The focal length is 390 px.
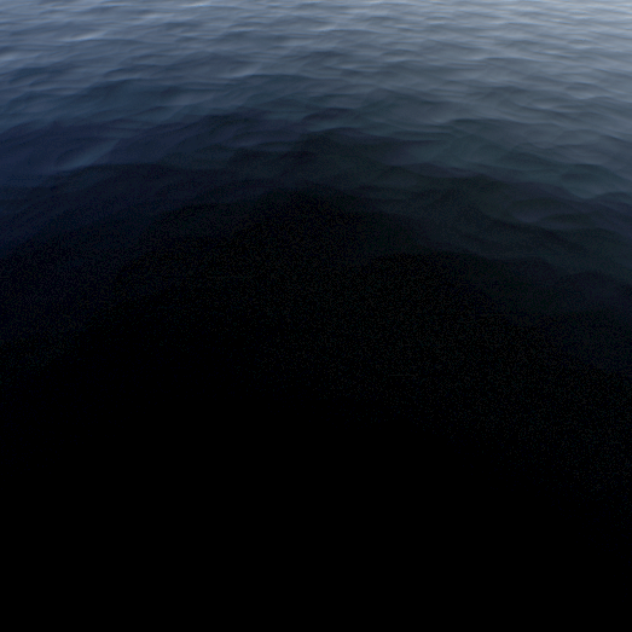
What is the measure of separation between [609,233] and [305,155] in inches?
797

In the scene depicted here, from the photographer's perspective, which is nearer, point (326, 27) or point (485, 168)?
point (485, 168)

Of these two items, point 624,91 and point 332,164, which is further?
point 624,91

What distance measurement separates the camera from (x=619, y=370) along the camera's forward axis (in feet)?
52.0

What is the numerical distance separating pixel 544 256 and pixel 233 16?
5380 centimetres

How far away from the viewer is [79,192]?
77.5 feet

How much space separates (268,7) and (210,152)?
1737 inches

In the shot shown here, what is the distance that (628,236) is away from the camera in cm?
2205

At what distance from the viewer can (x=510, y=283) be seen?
19.2 meters

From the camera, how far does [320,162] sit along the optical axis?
26817 mm

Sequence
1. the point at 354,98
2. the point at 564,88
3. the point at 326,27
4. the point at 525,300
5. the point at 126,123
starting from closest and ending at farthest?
the point at 525,300, the point at 126,123, the point at 354,98, the point at 564,88, the point at 326,27

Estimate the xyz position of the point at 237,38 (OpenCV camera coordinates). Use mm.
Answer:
(-9131, -32816, 45397)

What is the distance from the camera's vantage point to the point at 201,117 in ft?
101

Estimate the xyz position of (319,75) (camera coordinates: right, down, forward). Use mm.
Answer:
(444, -24131, 38159)

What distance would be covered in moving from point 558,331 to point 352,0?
68.8m

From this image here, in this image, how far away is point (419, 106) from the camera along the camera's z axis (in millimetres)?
33854

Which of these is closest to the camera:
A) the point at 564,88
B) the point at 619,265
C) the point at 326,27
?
the point at 619,265

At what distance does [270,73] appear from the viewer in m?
38.0

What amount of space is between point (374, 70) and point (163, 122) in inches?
904

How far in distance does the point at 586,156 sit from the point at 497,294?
19.2 metres

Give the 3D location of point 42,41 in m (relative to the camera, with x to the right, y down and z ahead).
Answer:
(-28.55, -28.93, 41.77)

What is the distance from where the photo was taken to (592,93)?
37.6 metres

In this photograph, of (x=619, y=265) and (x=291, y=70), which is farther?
(x=291, y=70)
